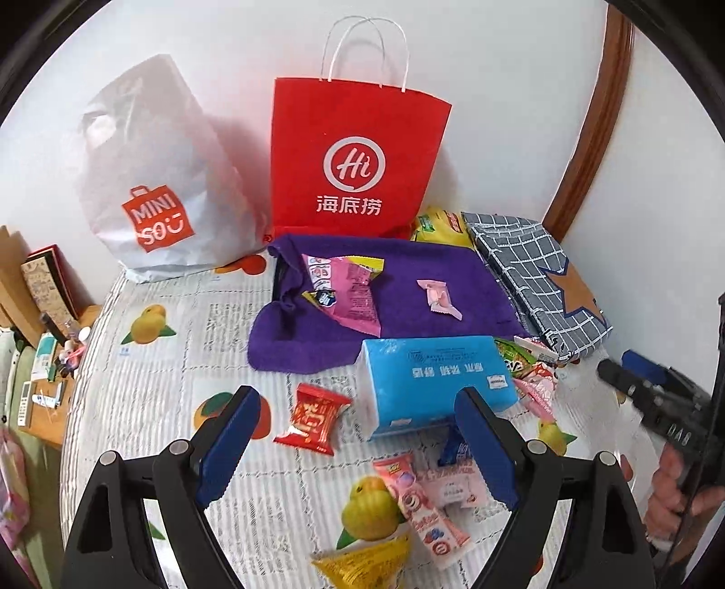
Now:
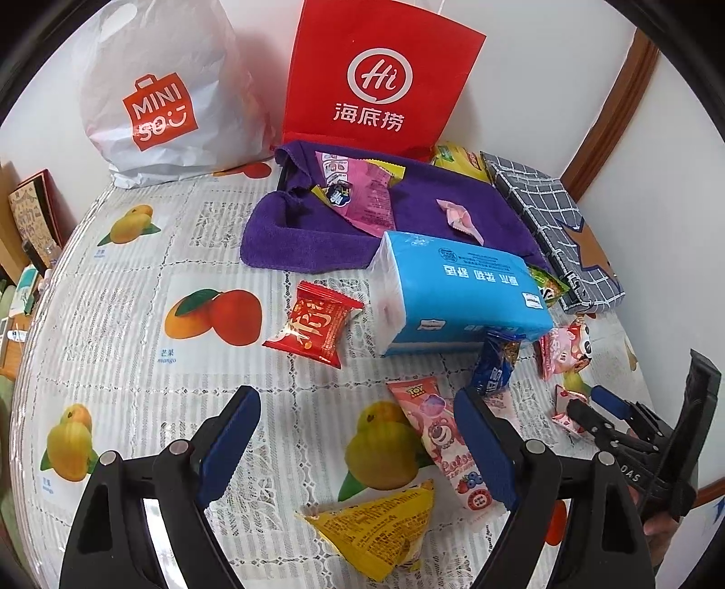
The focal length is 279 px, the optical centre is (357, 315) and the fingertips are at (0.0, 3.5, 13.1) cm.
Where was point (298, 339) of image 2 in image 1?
[300, 436]
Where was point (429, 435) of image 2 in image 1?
[403, 502]
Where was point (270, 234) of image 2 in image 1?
[271, 345]
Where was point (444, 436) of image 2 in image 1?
[414, 503]
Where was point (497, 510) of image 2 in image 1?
[453, 556]
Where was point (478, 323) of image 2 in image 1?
[442, 414]
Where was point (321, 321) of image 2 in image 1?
[316, 421]
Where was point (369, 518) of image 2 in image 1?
[355, 562]
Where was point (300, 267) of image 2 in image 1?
[298, 370]
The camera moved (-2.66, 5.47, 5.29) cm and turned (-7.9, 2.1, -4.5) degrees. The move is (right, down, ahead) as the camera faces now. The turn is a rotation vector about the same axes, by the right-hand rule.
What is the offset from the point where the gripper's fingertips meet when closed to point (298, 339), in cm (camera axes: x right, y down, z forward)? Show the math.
Same point in image 1: (300, 436)
Lens distortion: too large to triangulate
Depth: about 18.6 cm
Right of the camera = (x - centre x) * depth / focal length = (298 - 357) * 18.6 / 279 = -3.9 cm
Down from the camera = (y - centre y) * depth / focal length = (339 - 315) * 18.6 / 279 = 1.6 cm
From the fingertips = (right, down, depth) - fingertips = (-3.9, 1.6, 18.6) - (0.0, 3.5, 13.1) = (-3.9, -1.9, 5.5) cm
If I closed now, would that point be between the fingertips? no
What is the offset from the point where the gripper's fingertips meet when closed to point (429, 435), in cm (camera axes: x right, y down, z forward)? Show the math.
Same point in image 1: (403, 502)
Lens distortion: significant, but it mostly cancels in the depth
Corrected for the turn = (403, 502) rotated by (7.9, -2.1, 4.5) degrees = (377, 452)
Disparity in x = 377 - 429 = -52 px
Pixels from centre = 377 - 357 = 20 px
Depth = (focal length * move right - pixels from centre * move ahead) / disparity = (279 * (-2.66) - 20 * 5.29) / (-52) = (-742.14 - 105.8) / (-52) = -847.94 / (-52) = 16.3 cm
Right of the camera: about 4.6 cm
Down from the camera: about 7.7 cm
From the fingertips = (right, down, depth) - fingertips = (4.6, 7.7, 16.3) - (0.0, 3.5, 13.1) = (4.6, 4.2, 3.2) cm
If I closed now, would that point be between the fingertips? no
